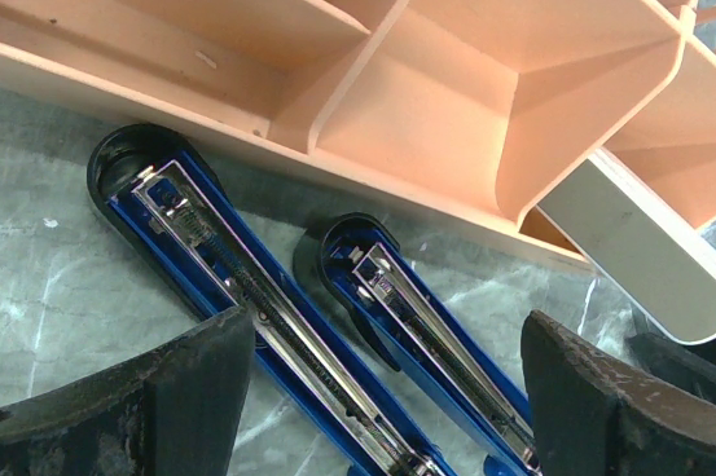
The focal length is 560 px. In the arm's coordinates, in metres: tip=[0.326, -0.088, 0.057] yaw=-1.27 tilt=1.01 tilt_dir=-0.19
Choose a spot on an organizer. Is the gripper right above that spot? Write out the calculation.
Organizer: at (418, 73)
Spot straight below the gripper: (324, 305)
Gap right in the picture ≈ 0.028 m
Gap up in the picture ≈ 0.075 m
Picture right, in the arm's axes = (cos(yaw), sin(yaw)) = (cos(-1.27), sin(-1.27)) = (0.296, -0.955)
Picture up, in the arm's axes = (-sin(yaw), cos(yaw)) = (0.955, 0.296)
Move = gap right · picture right + gap up · picture up = 0.028 · (0.296, -0.955) + 0.075 · (0.955, 0.296) = (0.080, -0.005) m
Target = tip + move = (0.326, -0.088) + (0.080, -0.005) = (0.406, -0.093) m
Length of the move = √(0.080² + (-0.005)²) = 0.080 m
Lined up (within 0.02 m)? 0.080 ≥ 0.02, so no
